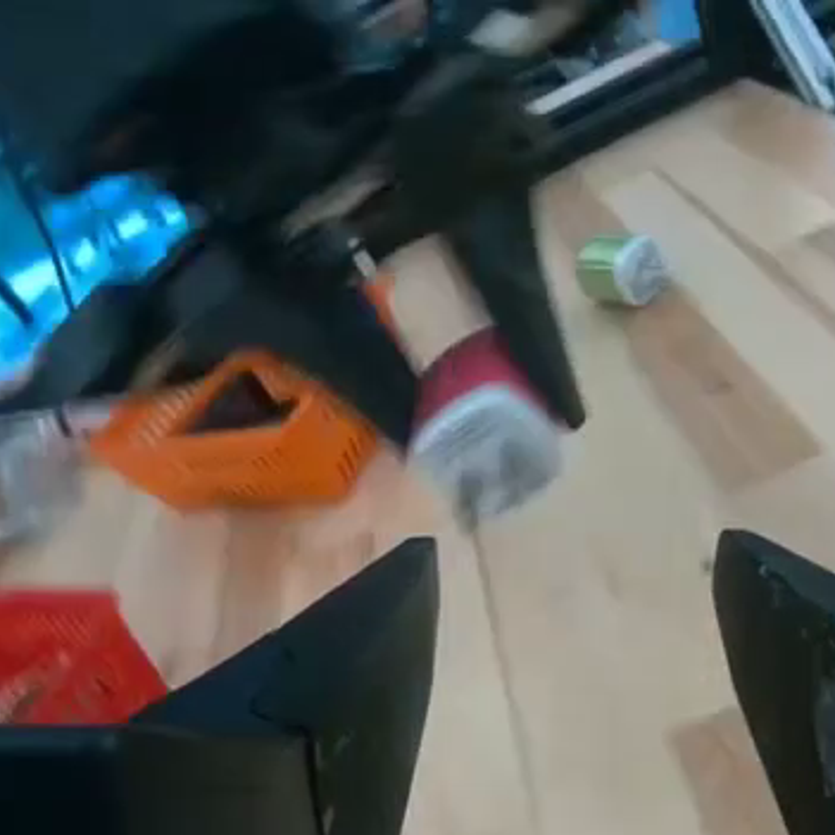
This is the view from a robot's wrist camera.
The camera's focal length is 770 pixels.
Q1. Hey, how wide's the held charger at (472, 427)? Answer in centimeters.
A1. I'd put it at 2.9 cm.

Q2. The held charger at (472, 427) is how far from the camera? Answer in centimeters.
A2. About 16.3 cm from the camera.

